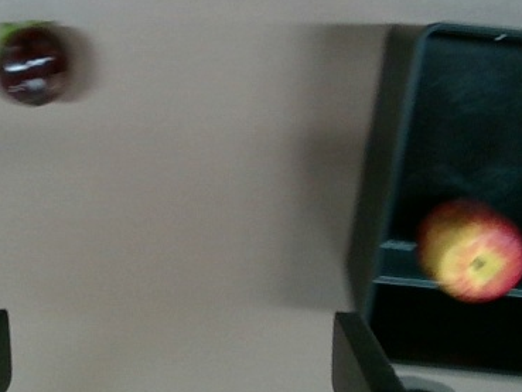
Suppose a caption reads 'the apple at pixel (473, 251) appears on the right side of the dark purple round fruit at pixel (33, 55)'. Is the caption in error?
no
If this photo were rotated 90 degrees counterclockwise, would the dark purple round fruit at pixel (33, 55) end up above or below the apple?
below
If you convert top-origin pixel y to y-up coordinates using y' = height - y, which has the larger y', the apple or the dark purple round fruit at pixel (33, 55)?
the dark purple round fruit
